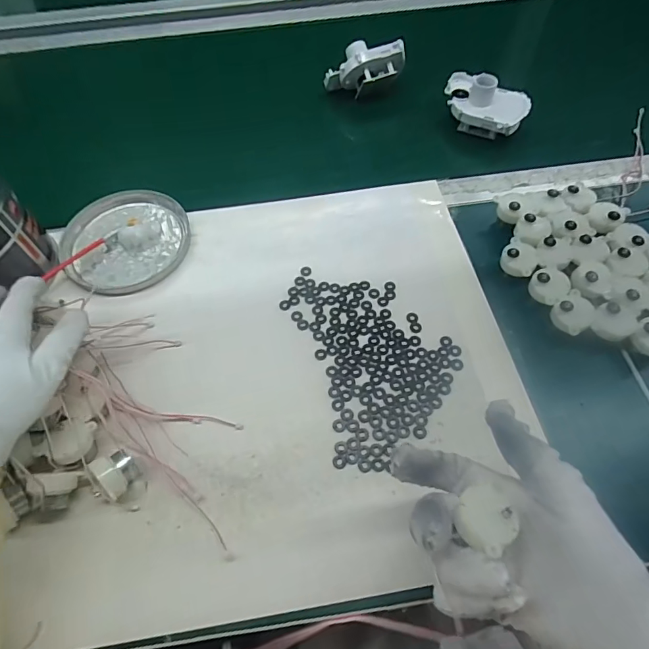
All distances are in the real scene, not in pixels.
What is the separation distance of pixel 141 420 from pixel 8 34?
29.67 inches

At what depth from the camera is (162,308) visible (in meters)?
0.414

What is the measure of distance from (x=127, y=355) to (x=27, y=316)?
79mm

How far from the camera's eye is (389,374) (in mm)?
371

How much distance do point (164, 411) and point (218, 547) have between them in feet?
0.370

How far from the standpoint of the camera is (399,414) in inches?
13.87

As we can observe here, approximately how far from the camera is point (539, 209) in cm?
42.6

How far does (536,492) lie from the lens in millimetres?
240

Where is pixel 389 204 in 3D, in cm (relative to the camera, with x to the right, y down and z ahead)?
(7.1, -13.0, 47.0)

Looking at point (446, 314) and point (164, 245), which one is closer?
point (446, 314)

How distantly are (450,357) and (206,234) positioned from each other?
276 millimetres

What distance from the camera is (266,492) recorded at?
0.327m

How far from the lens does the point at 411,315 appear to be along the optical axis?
1.307 ft

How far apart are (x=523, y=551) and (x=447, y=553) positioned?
46mm

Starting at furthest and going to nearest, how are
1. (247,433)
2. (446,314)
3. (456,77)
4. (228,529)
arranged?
(456,77) → (446,314) → (247,433) → (228,529)

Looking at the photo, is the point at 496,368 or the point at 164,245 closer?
the point at 496,368

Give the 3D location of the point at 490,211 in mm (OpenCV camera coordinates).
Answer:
(172, -117, 449)

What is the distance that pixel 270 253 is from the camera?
0.439 m

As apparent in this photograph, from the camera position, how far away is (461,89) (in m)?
0.517

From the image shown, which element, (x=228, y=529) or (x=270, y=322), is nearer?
(x=228, y=529)

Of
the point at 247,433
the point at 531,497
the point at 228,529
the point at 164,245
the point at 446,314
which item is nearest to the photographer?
the point at 531,497

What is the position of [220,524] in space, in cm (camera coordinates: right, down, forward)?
(-7.5, 14.5, 31.4)

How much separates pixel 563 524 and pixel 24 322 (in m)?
0.388
